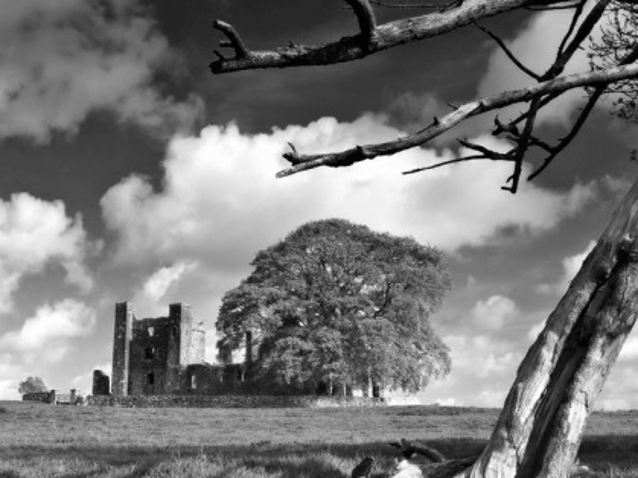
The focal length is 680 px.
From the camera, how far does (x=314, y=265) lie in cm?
4997

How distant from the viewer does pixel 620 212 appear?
253 inches

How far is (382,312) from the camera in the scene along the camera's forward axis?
49659mm

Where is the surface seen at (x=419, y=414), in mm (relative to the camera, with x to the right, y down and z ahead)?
(4626, 8088, 31221)

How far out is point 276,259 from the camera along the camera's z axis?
163ft

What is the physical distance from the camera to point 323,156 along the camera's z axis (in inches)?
184

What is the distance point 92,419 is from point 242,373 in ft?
109

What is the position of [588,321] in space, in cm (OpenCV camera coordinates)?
(248, 76, 622)

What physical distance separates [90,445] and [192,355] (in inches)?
2042

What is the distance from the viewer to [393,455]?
1169cm

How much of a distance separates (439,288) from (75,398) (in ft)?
128

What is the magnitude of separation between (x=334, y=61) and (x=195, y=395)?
57947 millimetres

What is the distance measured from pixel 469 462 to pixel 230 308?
4325 centimetres

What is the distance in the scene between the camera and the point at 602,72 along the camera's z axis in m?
5.99

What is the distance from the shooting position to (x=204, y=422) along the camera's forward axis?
28.1m

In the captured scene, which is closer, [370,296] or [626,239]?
[626,239]

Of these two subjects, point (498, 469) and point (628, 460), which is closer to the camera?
point (498, 469)

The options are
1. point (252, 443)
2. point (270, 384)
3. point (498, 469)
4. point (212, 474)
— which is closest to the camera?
point (498, 469)

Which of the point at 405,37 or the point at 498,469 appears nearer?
the point at 405,37

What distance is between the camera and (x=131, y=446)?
1560cm

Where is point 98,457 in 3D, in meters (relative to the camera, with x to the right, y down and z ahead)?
(-3.72, 3.69, 11.60)

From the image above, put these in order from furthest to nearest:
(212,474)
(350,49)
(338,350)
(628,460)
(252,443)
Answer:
(338,350) → (252,443) → (628,460) → (212,474) → (350,49)

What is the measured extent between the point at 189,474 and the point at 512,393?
4.31 metres
